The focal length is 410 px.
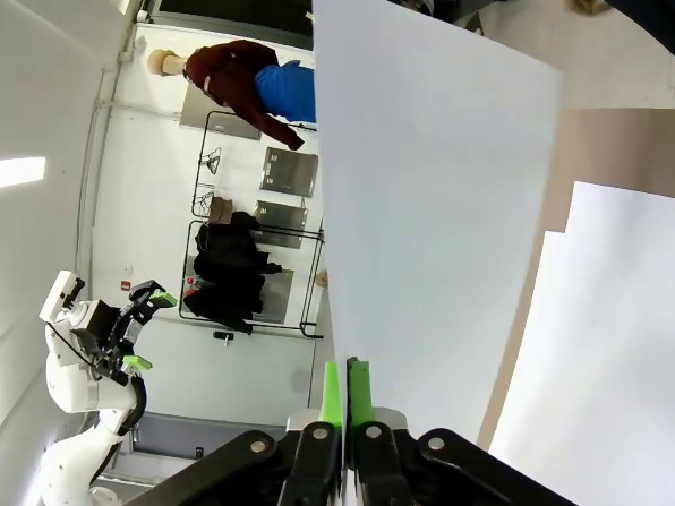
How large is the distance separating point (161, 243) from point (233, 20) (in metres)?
2.368

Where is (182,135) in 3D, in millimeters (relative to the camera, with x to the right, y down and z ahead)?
(-1509, -1154, 3694)

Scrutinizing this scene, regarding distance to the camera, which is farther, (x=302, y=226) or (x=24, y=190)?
(x=302, y=226)

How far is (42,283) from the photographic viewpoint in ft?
9.048

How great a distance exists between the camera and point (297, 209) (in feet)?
13.414

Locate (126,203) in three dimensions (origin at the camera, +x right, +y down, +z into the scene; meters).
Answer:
(-2.119, -0.510, 3.715)

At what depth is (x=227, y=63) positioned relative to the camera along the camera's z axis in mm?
1786

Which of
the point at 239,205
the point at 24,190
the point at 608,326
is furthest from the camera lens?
the point at 239,205

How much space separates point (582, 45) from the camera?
48.70 inches

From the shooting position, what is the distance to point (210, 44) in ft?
11.638

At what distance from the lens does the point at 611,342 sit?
0.230 metres

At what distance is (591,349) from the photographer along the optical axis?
0.803ft

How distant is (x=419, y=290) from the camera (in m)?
0.161

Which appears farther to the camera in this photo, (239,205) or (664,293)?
(239,205)

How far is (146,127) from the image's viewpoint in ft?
11.829

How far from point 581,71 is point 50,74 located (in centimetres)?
319.4

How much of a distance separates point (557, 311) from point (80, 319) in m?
0.567

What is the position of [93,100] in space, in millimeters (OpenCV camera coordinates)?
(-2250, -1421, 3120)

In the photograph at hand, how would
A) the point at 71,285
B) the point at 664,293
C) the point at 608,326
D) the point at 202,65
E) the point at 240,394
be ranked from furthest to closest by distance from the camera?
1. the point at 240,394
2. the point at 202,65
3. the point at 71,285
4. the point at 608,326
5. the point at 664,293

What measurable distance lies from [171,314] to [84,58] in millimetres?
2690

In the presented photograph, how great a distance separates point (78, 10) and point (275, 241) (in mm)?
2878

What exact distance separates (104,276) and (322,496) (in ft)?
14.660

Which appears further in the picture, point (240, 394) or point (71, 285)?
point (240, 394)
